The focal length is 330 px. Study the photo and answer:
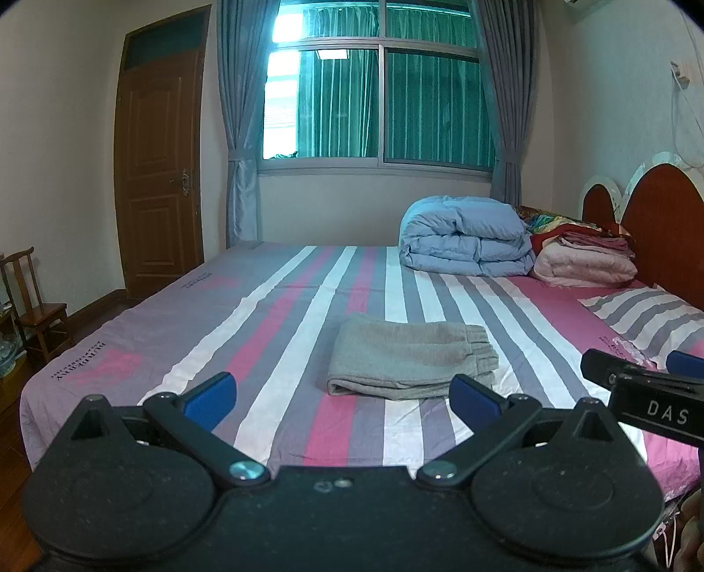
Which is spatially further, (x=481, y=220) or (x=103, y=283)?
(x=103, y=283)

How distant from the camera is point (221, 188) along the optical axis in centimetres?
212.5

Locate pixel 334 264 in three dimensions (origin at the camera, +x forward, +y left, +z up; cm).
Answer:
(128.8, 4.7, 13.9)

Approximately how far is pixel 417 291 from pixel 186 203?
1954 mm

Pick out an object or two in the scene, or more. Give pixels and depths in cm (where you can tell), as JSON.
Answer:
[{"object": "curtained window", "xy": [378, 88]}, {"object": "wooden chair", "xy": [34, 308]}, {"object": "grey pants", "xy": [408, 359], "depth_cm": 60.6}, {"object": "striped pillow", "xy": [647, 317]}, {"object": "wooden headboard", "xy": [664, 219]}, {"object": "folded blue duvet", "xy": [466, 237], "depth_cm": 119.1}]

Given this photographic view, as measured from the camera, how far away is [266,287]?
1.002 meters

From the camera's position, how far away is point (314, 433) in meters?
0.418

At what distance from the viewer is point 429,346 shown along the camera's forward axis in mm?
628

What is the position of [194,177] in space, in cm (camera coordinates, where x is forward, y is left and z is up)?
(210.6, 110.8, 88.7)

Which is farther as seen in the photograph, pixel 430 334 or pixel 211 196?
pixel 211 196

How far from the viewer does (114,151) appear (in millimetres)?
2067

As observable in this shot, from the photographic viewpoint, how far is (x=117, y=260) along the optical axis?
2377 millimetres

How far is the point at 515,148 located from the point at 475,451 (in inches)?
88.86

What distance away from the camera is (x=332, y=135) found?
2.021m

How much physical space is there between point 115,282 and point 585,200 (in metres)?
3.532

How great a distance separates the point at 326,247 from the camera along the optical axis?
1601 mm

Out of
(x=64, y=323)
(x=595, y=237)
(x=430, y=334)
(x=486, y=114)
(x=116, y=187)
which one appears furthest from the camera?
(x=116, y=187)

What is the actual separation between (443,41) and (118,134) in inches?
104.41
